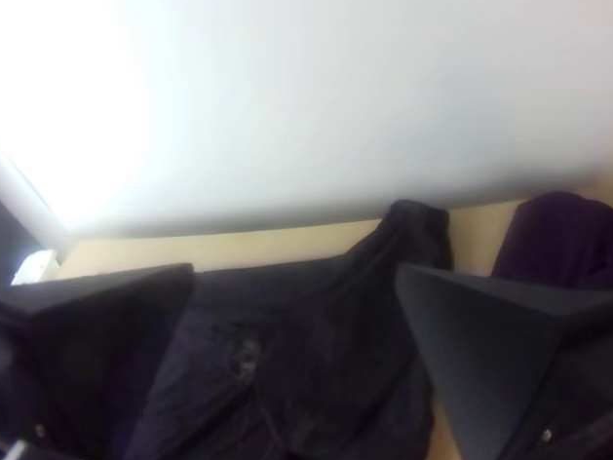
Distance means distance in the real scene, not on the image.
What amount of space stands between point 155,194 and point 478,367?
78.7 centimetres

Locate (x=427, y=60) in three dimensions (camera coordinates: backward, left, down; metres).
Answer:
(-0.380, -0.162, -0.218)

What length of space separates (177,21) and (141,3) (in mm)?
73

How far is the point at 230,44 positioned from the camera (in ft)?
1.350

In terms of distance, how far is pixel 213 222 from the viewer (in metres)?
0.760

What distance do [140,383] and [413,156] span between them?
0.506 meters

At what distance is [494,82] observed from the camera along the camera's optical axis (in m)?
0.379

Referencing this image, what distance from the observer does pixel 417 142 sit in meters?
0.483

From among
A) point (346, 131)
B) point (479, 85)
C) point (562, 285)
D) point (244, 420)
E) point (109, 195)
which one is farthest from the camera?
point (109, 195)

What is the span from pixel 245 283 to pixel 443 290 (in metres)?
0.415

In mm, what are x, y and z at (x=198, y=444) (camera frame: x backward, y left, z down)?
(-329, 126, 265)

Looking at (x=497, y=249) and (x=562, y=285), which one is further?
(x=497, y=249)

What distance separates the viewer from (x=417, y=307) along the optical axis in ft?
0.313

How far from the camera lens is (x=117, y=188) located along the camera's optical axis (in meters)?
0.759

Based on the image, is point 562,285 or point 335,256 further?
point 335,256

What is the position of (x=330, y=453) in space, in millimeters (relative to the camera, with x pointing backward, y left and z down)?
(-278, -25, 224)

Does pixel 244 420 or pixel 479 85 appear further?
pixel 479 85

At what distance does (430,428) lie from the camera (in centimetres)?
26.5

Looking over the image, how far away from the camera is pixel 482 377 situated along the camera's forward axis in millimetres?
64

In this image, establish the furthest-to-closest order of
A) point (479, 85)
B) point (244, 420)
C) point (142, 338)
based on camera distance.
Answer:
point (479, 85) > point (244, 420) > point (142, 338)

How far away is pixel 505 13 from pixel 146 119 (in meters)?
0.619

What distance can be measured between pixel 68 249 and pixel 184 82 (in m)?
1.234

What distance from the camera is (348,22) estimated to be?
0.361m
